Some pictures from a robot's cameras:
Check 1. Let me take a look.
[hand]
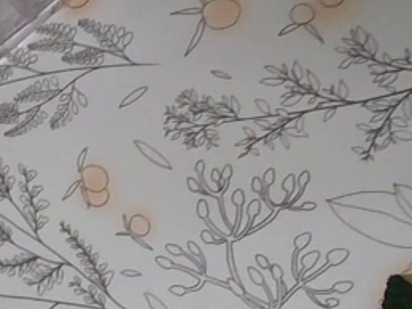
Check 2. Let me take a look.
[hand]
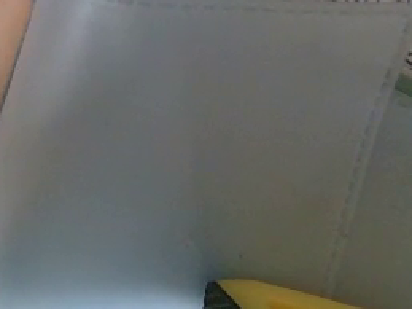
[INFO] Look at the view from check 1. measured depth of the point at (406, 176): 17.6cm
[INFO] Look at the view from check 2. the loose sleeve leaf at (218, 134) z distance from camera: 8.5cm
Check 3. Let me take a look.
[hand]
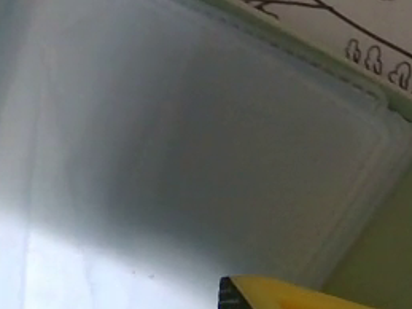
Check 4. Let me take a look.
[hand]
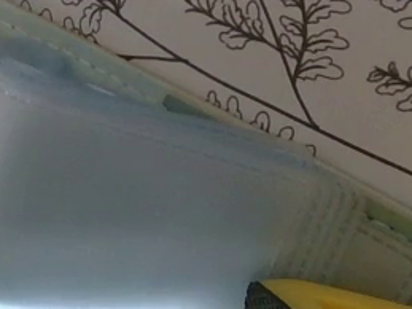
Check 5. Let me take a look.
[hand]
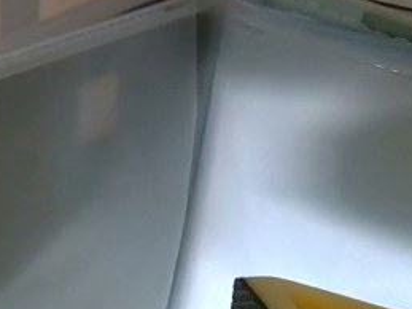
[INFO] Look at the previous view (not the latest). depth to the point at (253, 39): 8.9cm
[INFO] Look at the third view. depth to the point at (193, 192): 11.0cm
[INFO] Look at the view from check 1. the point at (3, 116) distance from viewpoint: 20.5cm
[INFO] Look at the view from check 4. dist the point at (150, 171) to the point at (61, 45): 2.6cm
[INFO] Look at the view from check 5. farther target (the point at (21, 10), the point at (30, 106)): the point at (21, 10)
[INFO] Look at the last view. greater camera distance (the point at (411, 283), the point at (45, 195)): the point at (411, 283)
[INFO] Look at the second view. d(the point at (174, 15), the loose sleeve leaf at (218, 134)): 1.7cm
